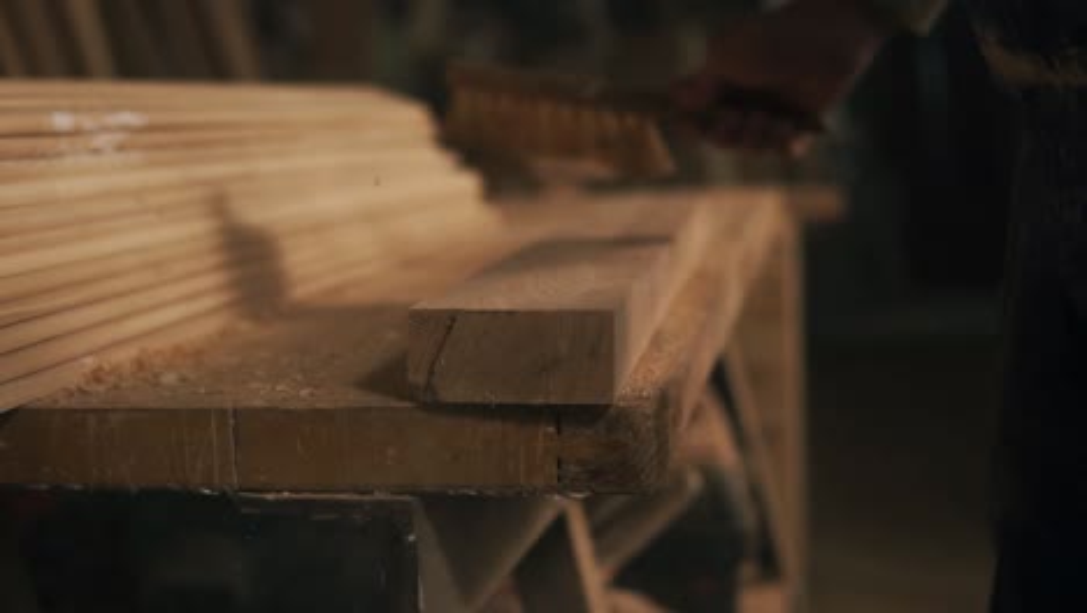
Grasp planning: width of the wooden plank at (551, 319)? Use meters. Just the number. 0.09
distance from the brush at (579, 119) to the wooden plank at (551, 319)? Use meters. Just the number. 0.54
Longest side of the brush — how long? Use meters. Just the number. 0.30
